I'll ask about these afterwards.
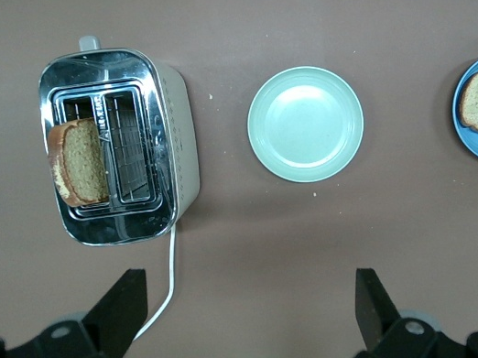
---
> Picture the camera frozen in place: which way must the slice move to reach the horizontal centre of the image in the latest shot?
right
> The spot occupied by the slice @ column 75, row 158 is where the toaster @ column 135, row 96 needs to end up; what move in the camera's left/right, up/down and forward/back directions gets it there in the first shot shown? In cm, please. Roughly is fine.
left: 6cm; down: 8cm; back: 2cm
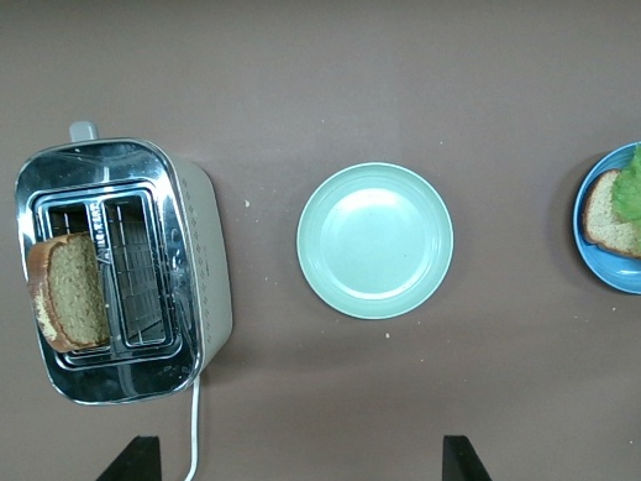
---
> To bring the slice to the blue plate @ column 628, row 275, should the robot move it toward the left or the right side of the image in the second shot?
right
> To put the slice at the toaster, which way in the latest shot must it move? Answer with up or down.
up
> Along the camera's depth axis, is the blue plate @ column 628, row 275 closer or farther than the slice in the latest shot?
farther
